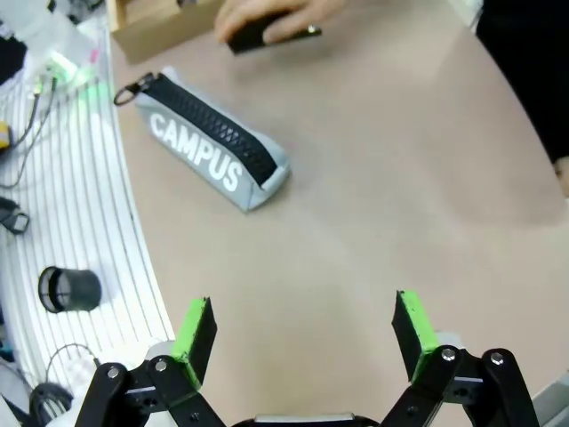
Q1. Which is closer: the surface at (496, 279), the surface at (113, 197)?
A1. surface at (496, 279)

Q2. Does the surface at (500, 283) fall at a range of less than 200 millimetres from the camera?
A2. No

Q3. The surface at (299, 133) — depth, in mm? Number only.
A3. 406

